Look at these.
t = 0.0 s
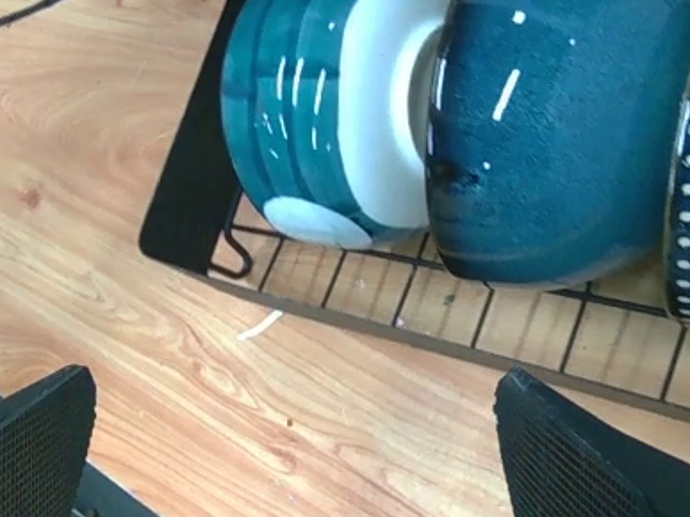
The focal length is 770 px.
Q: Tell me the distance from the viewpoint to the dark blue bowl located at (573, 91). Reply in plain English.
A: Close to 209 millimetres.
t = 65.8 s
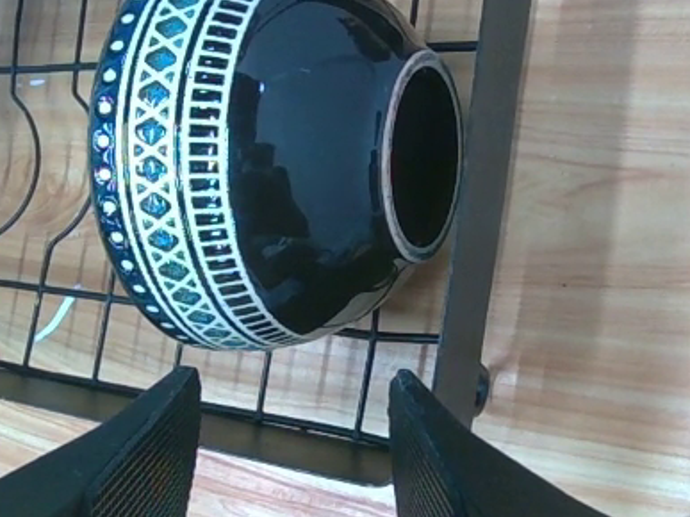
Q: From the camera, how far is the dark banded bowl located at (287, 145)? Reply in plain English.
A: Close to 168 millimetres.
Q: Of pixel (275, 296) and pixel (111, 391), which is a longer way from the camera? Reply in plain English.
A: I think pixel (111, 391).
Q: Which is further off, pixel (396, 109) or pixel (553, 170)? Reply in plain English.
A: The farther one is pixel (553, 170).
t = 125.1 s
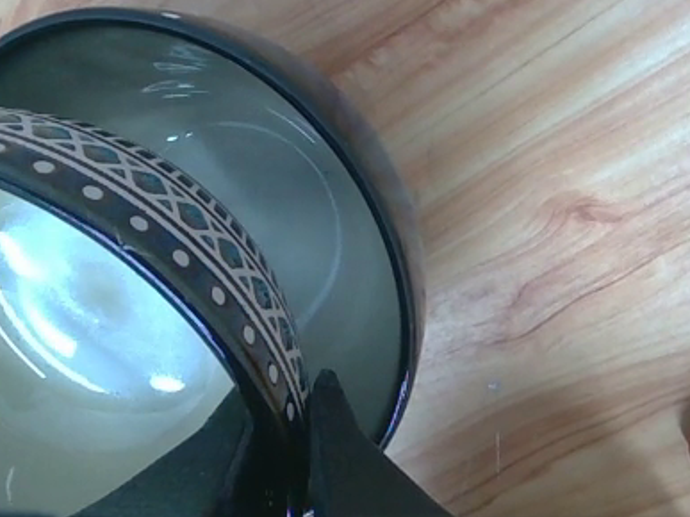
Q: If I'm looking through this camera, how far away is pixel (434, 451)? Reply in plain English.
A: 237 millimetres or so.
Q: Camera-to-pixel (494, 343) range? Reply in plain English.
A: The camera is 218 millimetres from pixel (494, 343).
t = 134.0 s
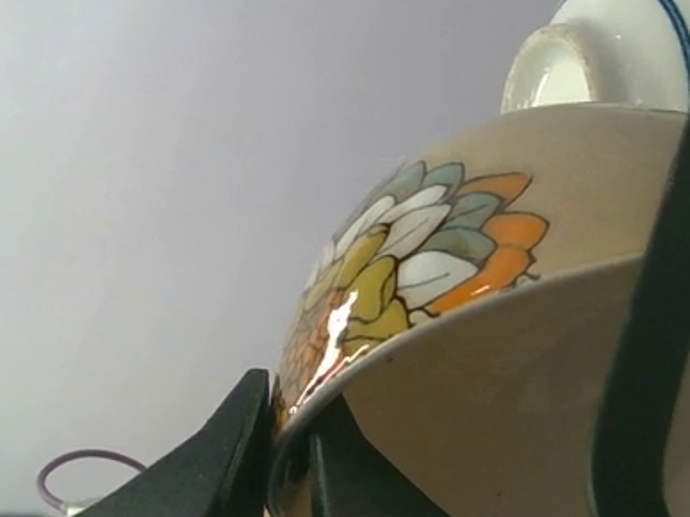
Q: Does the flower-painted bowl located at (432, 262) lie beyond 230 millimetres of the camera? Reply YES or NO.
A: NO
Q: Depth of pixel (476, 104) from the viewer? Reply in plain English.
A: The depth is 730 millimetres.
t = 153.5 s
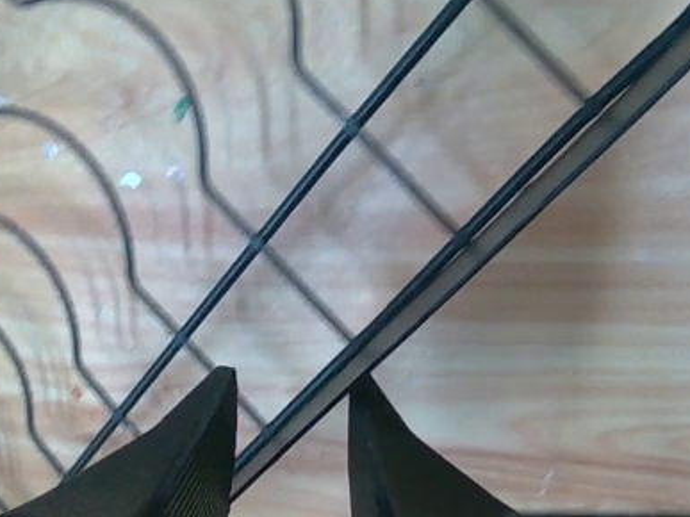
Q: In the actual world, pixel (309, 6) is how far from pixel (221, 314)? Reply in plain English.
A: It comes to 81 millimetres.
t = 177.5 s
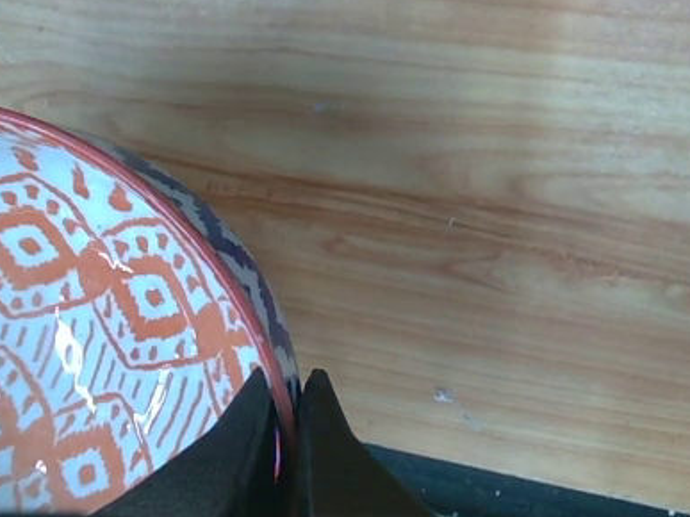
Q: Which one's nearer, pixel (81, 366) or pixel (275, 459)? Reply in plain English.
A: The nearer one is pixel (275, 459).
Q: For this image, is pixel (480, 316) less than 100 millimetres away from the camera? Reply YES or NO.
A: NO
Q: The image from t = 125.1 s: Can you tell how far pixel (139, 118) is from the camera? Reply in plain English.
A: About 187 millimetres from the camera.
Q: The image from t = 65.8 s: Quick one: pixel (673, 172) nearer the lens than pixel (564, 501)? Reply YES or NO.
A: NO
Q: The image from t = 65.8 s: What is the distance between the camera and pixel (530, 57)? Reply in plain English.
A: The depth is 254 millimetres.
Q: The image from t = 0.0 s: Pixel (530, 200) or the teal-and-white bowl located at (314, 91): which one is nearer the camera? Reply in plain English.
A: Pretty sure it's pixel (530, 200).
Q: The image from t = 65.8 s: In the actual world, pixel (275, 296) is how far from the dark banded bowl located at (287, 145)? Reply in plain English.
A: Straight line: 36 millimetres.
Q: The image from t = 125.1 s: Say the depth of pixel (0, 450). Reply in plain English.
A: Estimated at 166 millimetres.
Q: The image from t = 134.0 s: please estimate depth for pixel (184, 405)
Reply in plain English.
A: Close to 793 millimetres.
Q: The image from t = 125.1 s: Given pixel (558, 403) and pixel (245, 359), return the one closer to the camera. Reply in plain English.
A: Pixel (245, 359) is closer to the camera.
